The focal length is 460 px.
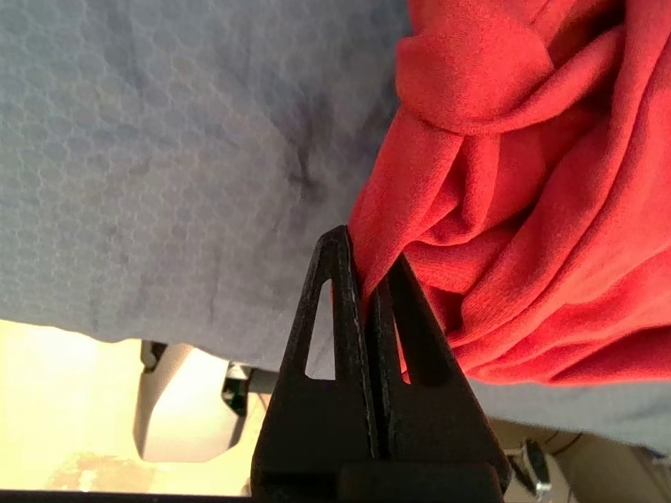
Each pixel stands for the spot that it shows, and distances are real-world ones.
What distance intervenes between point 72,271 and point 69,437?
3.911 ft

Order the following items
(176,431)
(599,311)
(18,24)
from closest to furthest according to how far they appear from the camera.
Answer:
(18,24) < (599,311) < (176,431)

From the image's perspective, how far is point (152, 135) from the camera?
5.67 inches

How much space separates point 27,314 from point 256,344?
0.339 feet

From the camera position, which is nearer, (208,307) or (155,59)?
(155,59)

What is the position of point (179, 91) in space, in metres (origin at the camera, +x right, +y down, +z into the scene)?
(-0.048, -0.049, 0.138)

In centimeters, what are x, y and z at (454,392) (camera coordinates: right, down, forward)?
(2.1, 2.5, 8.1)

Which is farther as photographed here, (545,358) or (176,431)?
(176,431)

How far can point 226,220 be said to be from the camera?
6.60 inches

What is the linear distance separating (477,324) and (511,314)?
11mm

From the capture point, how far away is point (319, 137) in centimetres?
15.4

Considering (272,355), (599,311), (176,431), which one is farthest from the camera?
(176,431)

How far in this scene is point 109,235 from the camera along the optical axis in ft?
0.543

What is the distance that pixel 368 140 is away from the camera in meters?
0.157

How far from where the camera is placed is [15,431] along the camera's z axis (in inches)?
42.00

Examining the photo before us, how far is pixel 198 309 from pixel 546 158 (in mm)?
148

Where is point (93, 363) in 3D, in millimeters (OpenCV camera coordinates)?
(-540, 250, 980)

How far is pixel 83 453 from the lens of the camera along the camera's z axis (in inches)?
45.16

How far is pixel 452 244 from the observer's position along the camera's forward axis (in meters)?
0.136

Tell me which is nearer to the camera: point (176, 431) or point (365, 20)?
point (365, 20)

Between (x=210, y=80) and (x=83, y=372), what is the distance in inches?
42.23

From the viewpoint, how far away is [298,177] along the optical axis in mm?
161

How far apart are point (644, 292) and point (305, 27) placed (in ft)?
0.459
